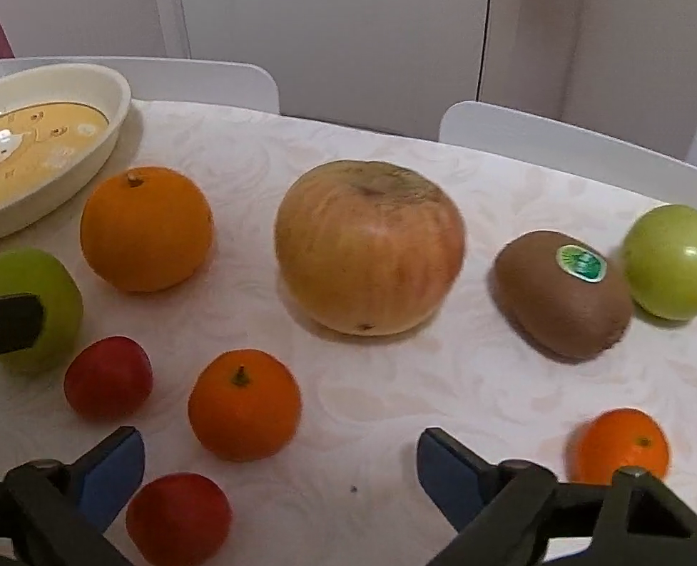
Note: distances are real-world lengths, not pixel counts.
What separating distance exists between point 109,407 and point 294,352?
0.077m

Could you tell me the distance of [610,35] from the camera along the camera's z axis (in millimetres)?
642

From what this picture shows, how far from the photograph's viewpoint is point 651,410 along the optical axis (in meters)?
0.199

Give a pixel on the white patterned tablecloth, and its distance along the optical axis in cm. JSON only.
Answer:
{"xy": [341, 371], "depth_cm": 21.1}

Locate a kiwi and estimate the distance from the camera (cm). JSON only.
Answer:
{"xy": [558, 299], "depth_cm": 20.0}

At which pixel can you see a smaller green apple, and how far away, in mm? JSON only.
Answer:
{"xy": [675, 263], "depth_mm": 207}

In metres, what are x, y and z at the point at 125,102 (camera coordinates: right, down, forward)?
(-0.135, -0.115, 0.298)

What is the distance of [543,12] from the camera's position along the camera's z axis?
972 millimetres

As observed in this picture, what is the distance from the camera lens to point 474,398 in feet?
0.668

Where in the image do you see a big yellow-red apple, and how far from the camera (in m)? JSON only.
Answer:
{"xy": [369, 246], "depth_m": 0.178}

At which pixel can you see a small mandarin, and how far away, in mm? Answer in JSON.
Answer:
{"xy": [245, 405], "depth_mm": 167}

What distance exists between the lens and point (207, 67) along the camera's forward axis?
0.326 meters

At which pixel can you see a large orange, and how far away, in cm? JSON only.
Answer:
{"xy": [146, 228], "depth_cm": 20.7}

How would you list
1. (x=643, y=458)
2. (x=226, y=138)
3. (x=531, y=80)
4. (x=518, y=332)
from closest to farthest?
(x=643, y=458) → (x=518, y=332) → (x=226, y=138) → (x=531, y=80)

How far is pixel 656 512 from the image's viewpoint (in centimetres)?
7.7

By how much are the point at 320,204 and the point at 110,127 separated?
0.167 m

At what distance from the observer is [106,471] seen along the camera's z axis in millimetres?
103

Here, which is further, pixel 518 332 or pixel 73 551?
pixel 518 332

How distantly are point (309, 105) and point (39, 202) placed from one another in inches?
46.03

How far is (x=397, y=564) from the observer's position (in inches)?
6.20

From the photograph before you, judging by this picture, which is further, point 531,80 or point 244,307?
point 531,80

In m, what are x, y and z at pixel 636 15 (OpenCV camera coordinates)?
(0.347, -0.312, 0.500)

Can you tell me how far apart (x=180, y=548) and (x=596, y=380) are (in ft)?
0.579
